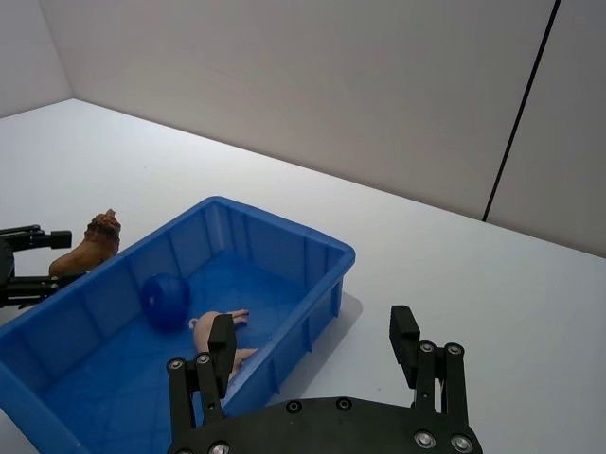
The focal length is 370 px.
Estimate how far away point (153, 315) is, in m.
0.335
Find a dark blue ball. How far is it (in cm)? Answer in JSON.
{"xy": [165, 295], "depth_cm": 33.4}
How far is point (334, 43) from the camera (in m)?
0.484
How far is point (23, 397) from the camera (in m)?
0.226
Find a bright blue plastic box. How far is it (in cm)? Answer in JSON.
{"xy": [85, 378], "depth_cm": 30.9}
